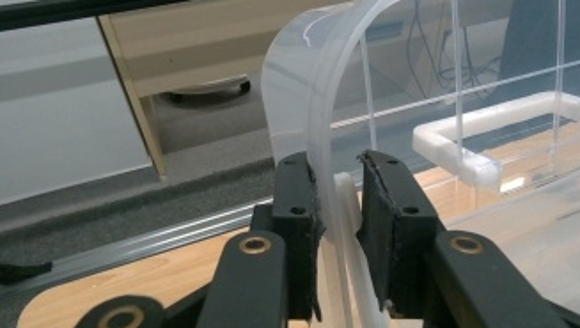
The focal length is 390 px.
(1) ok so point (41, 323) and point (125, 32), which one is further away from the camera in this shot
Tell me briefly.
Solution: point (125, 32)
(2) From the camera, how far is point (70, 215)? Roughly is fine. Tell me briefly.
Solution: About 130 centimetres.
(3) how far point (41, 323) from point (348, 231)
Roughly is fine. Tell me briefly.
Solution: Around 35 centimetres, point to point.
